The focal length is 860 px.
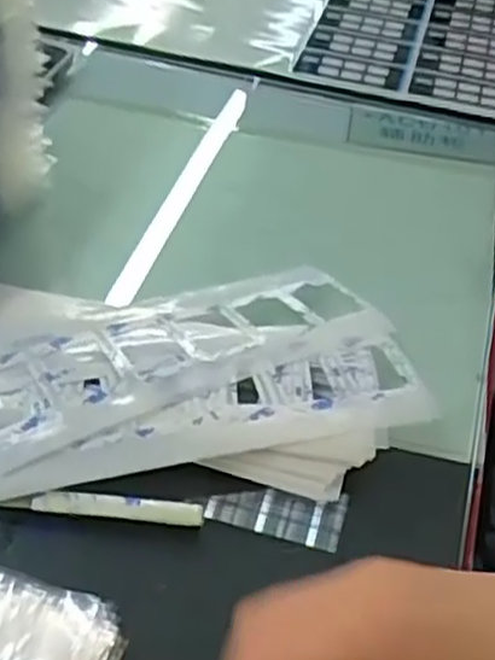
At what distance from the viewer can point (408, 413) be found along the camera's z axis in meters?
0.42

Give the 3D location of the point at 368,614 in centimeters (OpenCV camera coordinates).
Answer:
(3.6, 8.4, 24.4)

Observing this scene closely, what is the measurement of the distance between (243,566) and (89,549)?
69mm

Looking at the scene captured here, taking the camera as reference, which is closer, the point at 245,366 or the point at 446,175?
the point at 245,366

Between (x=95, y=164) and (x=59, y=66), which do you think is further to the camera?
(x=59, y=66)

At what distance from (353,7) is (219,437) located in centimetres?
58.5

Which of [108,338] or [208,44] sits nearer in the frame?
[108,338]

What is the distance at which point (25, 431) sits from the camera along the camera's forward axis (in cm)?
39.6

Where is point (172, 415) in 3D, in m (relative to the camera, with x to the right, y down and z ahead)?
(-0.037, 0.042, 0.409)

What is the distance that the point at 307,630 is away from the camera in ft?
0.80

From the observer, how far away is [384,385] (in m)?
0.44

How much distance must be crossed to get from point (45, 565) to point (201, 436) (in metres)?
0.09

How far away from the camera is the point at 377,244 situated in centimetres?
69.4

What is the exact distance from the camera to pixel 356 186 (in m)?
0.67

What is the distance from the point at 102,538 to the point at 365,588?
0.16m

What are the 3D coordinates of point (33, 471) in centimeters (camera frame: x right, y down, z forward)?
(-9.8, 6.5, 38.4)

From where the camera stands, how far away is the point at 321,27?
2.665 feet

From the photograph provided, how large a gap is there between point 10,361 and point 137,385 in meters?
0.07

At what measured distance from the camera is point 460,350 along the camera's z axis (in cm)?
73.5

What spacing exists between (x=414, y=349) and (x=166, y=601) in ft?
1.45

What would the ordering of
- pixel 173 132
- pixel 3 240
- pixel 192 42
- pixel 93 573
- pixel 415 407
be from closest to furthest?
pixel 93 573
pixel 415 407
pixel 3 240
pixel 173 132
pixel 192 42

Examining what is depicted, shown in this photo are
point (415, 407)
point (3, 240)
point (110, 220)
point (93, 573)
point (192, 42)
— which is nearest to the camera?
point (93, 573)

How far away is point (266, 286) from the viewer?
1.675 ft
